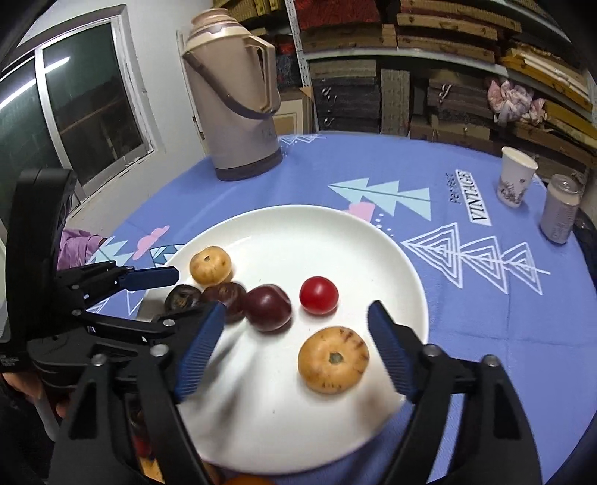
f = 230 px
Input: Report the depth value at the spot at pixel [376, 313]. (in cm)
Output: around 10 cm
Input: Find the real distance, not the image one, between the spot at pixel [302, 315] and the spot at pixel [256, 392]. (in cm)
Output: around 8 cm
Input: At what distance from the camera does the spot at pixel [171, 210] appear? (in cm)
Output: around 41 cm
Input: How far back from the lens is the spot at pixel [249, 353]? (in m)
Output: around 0.17 m
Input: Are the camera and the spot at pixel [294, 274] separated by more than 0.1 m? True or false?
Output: true
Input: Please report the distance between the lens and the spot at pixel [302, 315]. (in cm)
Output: around 19 cm
